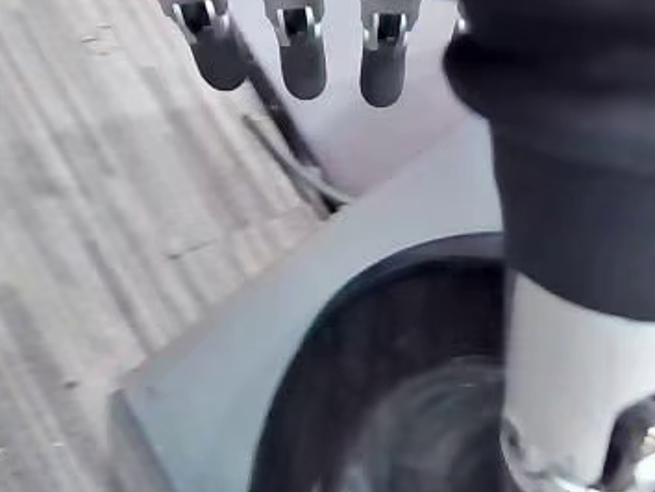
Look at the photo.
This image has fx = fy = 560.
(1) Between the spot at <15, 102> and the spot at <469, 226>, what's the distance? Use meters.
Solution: 0.684 m
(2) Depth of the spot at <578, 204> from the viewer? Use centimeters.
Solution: 7.3 cm
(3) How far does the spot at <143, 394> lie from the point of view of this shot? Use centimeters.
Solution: 61.3 cm
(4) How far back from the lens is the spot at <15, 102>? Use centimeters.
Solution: 76.4 cm
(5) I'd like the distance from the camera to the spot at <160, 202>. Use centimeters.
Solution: 83.9 cm
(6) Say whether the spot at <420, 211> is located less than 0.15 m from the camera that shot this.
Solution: No
